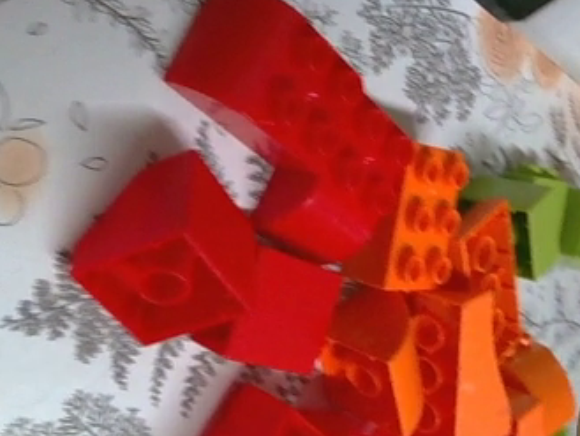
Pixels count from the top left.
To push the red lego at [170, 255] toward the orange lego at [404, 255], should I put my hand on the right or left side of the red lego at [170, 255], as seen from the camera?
Left

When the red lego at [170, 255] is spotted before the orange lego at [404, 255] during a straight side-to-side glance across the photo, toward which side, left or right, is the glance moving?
Right

